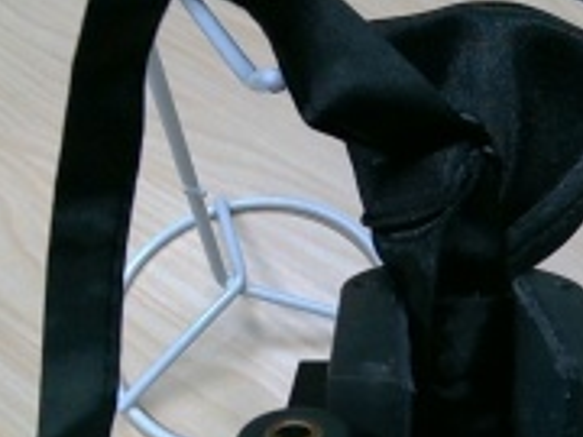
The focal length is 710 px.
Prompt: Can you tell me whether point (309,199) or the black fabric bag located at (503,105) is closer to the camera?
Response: The black fabric bag located at (503,105).

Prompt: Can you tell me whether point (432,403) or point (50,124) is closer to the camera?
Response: Point (432,403).

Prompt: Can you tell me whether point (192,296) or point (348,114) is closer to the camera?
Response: Point (348,114).

